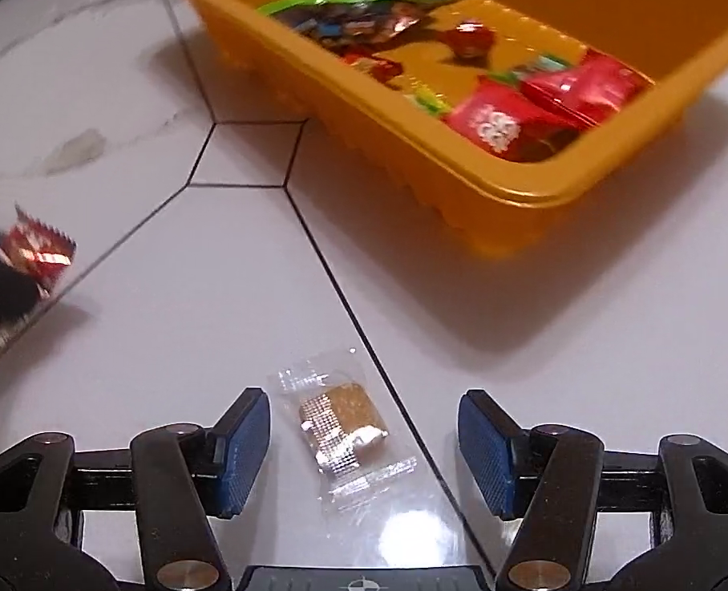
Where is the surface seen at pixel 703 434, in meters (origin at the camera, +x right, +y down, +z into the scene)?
(0.110, 0.047, 0.169)

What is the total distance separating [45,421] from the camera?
0.187 meters

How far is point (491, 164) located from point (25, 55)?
14.49 inches

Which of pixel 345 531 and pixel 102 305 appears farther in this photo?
pixel 102 305

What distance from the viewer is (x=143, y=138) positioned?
0.278 metres

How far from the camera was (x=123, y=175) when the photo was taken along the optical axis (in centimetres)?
26.1

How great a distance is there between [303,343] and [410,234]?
0.201ft

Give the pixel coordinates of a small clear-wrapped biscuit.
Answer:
(341, 423)

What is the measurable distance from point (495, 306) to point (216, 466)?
13.3 centimetres

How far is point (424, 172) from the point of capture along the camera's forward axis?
0.682 feet

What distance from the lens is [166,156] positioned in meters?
0.266

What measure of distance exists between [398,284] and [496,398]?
0.183ft

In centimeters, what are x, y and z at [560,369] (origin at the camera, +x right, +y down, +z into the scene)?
(6.5, 2.5, 18.9)

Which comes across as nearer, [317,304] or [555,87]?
[317,304]

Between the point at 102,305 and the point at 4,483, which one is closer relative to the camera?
the point at 4,483

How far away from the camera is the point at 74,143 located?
0.281m

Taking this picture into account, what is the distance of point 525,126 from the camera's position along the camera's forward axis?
0.223 m

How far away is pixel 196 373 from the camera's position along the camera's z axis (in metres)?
0.197
